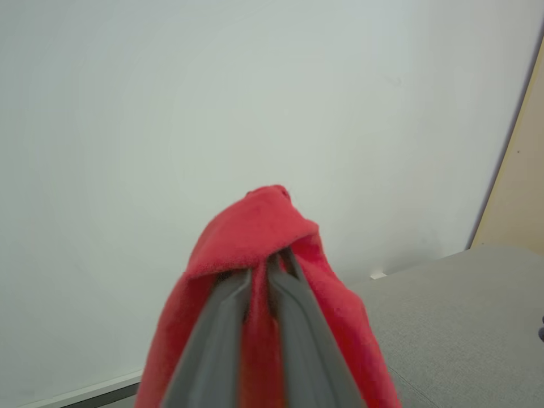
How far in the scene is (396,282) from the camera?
0.69m

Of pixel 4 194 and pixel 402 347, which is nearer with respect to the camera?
pixel 4 194

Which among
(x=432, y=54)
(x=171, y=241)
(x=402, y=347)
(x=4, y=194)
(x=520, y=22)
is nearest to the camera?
(x=4, y=194)

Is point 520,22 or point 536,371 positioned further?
point 520,22

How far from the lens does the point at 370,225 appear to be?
39.84 inches

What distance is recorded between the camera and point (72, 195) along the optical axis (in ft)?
1.53

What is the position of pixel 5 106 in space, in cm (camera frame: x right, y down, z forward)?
(-40.4, -15.0, 38.4)

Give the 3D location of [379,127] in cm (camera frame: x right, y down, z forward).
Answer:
(33.1, -23.5, 88.4)

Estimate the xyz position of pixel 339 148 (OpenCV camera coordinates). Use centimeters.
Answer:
(19.3, -15.8, 81.5)

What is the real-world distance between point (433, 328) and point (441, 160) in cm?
83.7

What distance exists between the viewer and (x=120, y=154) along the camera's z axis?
49.6 centimetres

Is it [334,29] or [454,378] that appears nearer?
[454,378]

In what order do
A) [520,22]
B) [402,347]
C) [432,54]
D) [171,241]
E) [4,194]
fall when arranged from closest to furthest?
[4,194], [402,347], [171,241], [432,54], [520,22]

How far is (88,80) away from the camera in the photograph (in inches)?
17.22

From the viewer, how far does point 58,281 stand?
0.49 meters

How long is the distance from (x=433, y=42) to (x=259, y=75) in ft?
2.13

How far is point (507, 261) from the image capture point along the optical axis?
2.666 feet

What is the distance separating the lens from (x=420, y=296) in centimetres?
62.8

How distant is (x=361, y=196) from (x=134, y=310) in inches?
29.28

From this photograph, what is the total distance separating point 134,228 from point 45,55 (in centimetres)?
32.2

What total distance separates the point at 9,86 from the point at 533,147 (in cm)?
171.3

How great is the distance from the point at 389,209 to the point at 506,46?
870 millimetres

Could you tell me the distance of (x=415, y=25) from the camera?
32.90 inches
